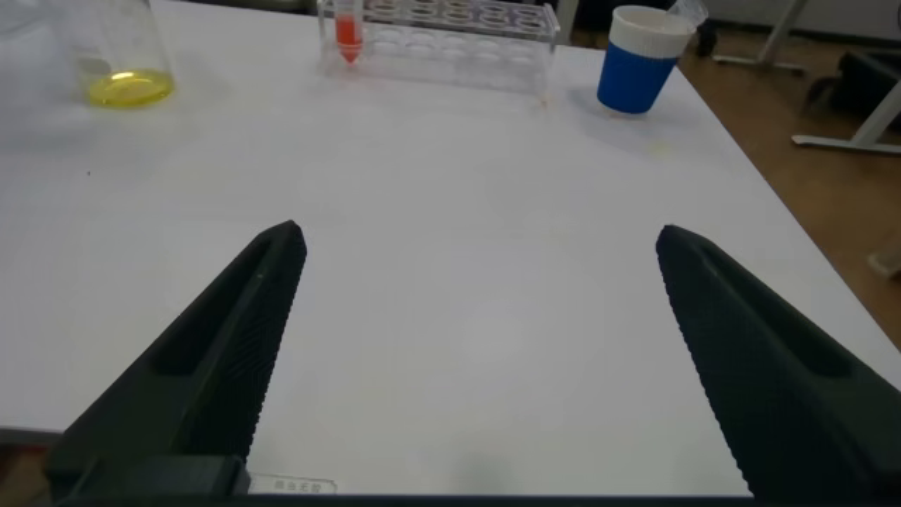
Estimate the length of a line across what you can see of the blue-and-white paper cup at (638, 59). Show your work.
Real span ≈ 6.2 cm
Endpoints: (606, 53), (671, 67)
Span in pixels = √((671 - 606)² + (67 - 53)²) = 66 px
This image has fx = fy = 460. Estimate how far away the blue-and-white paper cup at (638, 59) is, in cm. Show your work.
Distance from the camera = focal length × real span / span in pixels = 460 × 6.2 / 66 = 43.2 cm
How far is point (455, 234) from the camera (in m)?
0.33
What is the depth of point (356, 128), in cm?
42.0
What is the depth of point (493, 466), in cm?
21.5
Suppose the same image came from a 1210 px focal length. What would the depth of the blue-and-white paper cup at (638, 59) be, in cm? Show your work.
Distance from the camera = focal length × real span / span in pixels = 1210 × 6.2 / 66 = 113.7 cm
